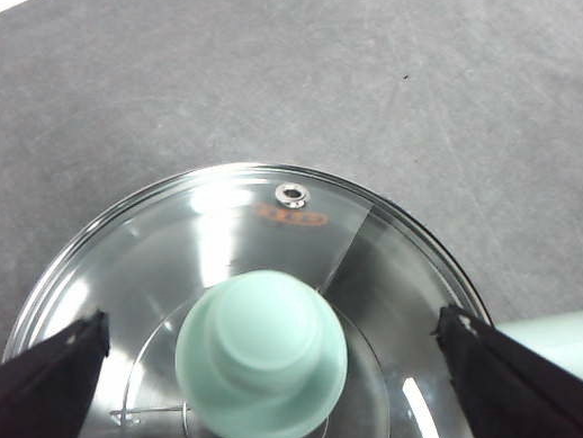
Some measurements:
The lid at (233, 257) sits 0.204 meters from the camera.
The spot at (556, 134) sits 0.422 meters from the camera.
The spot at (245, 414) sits 0.140 meters from the camera.
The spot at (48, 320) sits 0.165 meters from the camera.
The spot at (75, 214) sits 0.348 meters from the camera.
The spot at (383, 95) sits 0.429 meters from the camera.
